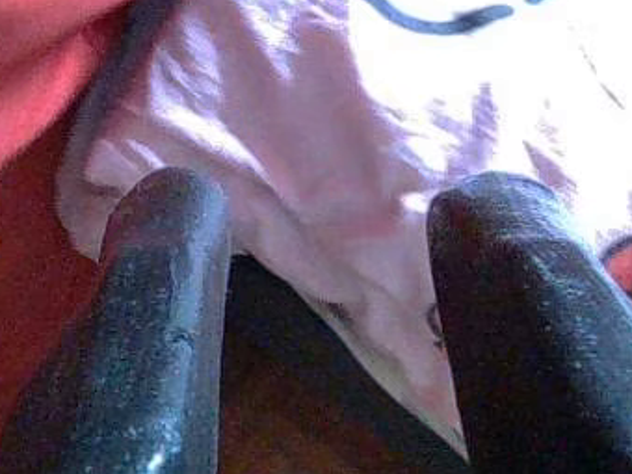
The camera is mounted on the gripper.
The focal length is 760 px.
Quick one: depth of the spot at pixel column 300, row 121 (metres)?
0.341 m
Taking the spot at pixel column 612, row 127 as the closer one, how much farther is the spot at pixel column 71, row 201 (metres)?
0.107 m
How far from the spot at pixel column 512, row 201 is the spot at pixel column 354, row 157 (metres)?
0.248 m
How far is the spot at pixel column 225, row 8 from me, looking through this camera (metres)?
0.343 m
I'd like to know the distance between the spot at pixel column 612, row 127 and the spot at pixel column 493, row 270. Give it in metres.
0.273 m
